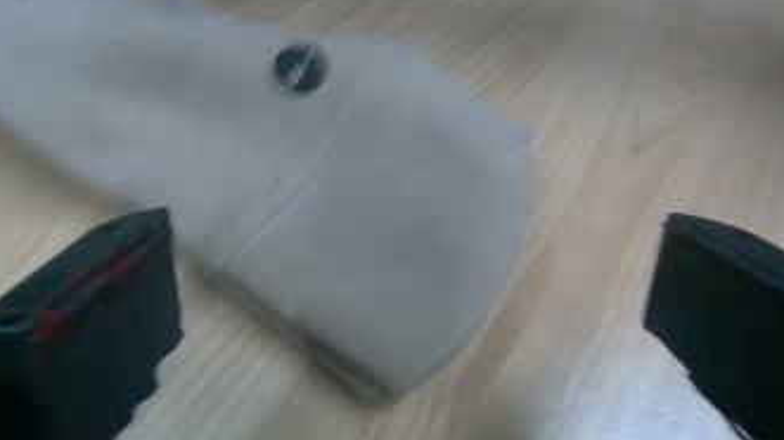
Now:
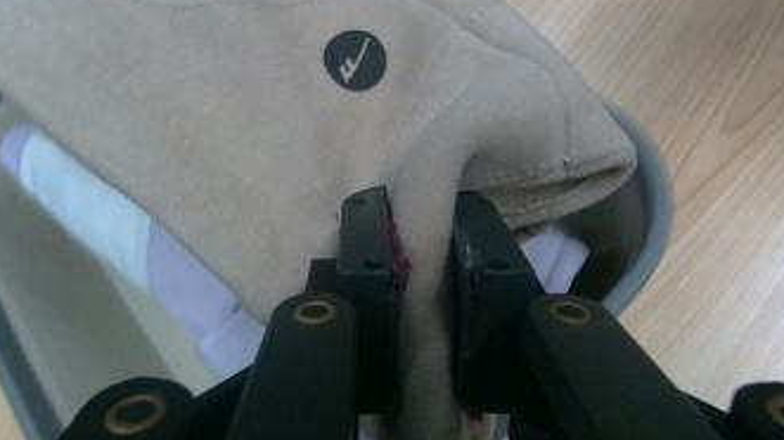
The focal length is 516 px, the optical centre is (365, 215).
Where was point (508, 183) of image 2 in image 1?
moved
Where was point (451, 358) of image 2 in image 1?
moved
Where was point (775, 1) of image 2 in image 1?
[413, 403]
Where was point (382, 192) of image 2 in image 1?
moved
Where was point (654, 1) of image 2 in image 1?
[217, 366]
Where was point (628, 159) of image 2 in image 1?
moved
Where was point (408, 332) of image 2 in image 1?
moved
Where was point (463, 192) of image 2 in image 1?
moved
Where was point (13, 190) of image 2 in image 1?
out of view
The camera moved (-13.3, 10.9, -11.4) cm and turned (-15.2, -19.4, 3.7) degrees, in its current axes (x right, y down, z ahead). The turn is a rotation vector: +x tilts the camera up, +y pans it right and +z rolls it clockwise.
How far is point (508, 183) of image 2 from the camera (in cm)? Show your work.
Match in image 1: it moved, so can't triangulate
Depth by eye ≈ 10.6 cm
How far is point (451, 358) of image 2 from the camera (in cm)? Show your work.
Match in image 1: it moved, so can't triangulate
Depth by eye ≈ 8.6 cm
